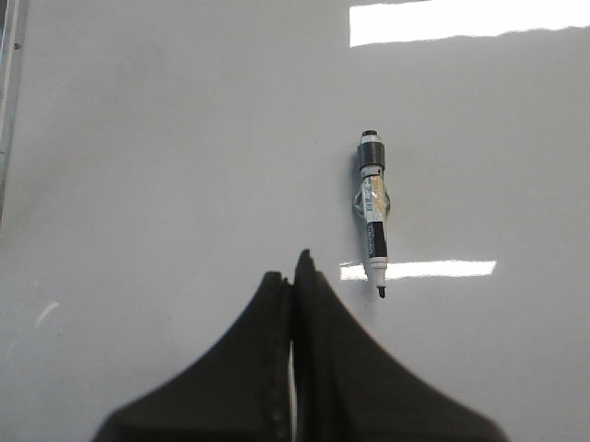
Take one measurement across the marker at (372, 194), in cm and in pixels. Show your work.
Actual size ≈ 11.6 cm
Edges: (372, 131), (372, 271)
Size in the image = 271 - 131 = 140 px
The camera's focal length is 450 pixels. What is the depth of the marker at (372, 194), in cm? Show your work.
Depth = focal length · actual size / size in the image = 450 · 11.6 / 140 = 37.3 cm
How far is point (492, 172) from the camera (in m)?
0.392
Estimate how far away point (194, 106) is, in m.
0.418
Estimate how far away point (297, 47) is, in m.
0.431
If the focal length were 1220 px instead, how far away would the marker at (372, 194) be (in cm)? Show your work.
Depth = focal length · actual size / size in the image = 1220 · 11.6 / 140 = 101.1 cm
